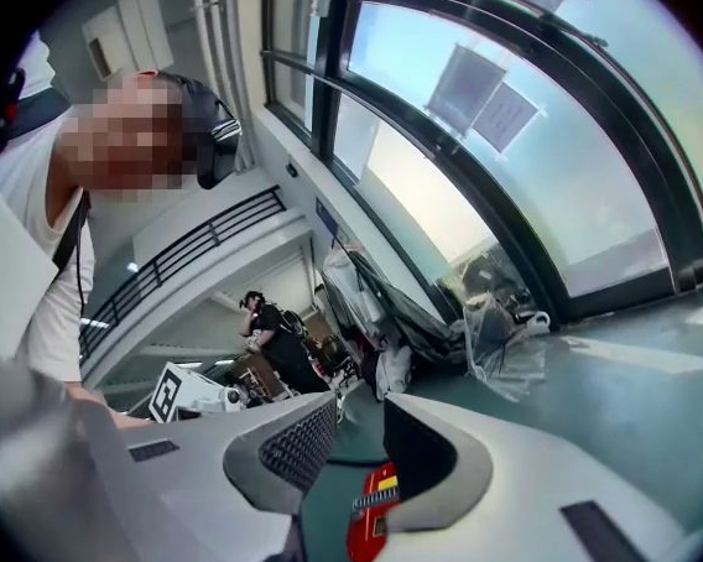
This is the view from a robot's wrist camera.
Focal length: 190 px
The point at column 432, row 295 is at a depth of 1.63m.
Between the point at column 435, row 391 and the point at column 261, row 171, the one that comes first in depth is the point at column 435, row 391.
In this image, the point at column 386, row 385 is behind the point at column 480, row 157 by roughly 0.65m.
Straight-line distance, the point at column 386, row 385 to the point at column 432, row 295: 0.91m.
